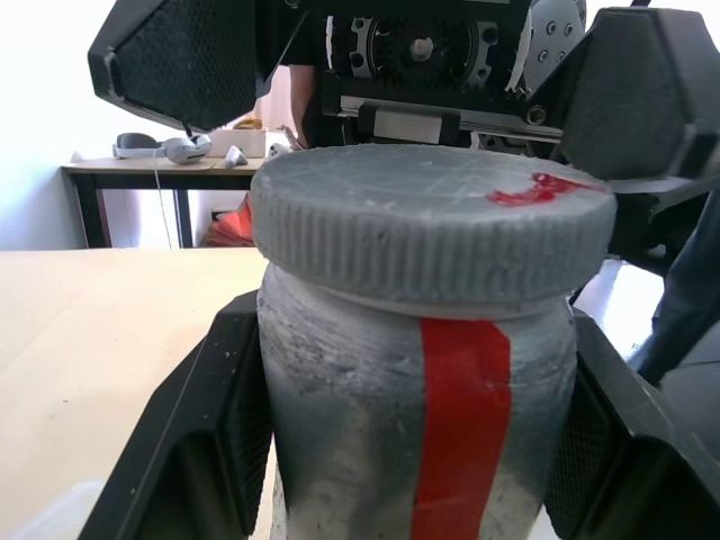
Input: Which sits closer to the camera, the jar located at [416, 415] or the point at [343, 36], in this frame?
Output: The jar located at [416, 415] is closer to the camera.
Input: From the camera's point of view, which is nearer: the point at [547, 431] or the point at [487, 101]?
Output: Pretty sure it's the point at [547, 431].
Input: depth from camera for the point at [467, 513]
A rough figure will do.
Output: 6 cm.
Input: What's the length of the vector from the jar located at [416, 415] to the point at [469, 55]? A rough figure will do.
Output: Just about 10 cm.
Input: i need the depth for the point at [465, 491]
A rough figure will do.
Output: It's 6 cm away.
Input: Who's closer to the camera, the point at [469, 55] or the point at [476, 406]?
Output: That would be the point at [476, 406].
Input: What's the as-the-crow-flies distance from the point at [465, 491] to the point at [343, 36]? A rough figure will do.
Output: Just about 11 cm.
